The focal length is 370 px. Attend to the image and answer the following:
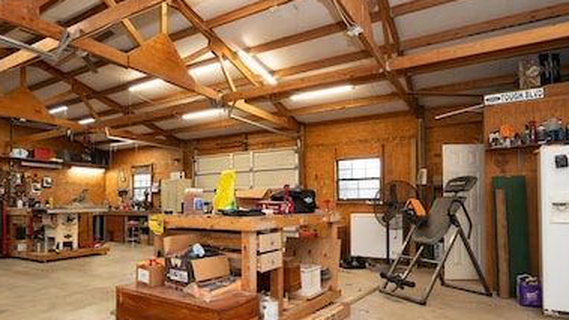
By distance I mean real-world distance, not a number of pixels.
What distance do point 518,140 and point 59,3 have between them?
6.25 meters

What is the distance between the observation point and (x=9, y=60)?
4763 mm

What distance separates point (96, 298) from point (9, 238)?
4923 millimetres

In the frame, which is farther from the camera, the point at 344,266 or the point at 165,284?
the point at 344,266

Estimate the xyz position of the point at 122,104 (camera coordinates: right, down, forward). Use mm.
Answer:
(-4223, -1419, 9022)

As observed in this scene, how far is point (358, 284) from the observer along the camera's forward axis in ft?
17.3

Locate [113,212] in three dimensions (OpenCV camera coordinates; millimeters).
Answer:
(-4924, 1503, 9694)

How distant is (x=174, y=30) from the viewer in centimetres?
626

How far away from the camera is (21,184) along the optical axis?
9141 millimetres

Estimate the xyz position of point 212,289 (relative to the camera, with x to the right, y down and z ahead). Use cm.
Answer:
(-52, 91, 244)

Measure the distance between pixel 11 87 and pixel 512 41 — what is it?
944 centimetres

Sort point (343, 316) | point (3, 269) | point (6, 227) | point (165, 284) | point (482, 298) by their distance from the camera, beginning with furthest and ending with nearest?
point (6, 227)
point (3, 269)
point (482, 298)
point (343, 316)
point (165, 284)

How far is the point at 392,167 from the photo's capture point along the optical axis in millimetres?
8313

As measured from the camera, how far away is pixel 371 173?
8571 millimetres

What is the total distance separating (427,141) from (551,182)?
4027 millimetres

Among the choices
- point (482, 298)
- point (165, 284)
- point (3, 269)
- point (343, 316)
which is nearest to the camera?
point (165, 284)

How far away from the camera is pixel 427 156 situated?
26.4 ft

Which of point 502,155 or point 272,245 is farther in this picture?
point 502,155

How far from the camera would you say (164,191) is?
10.1 m

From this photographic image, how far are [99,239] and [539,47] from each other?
1072 cm

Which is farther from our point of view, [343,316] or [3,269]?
[3,269]

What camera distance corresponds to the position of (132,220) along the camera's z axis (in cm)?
1015

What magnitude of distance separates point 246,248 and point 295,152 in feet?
22.2
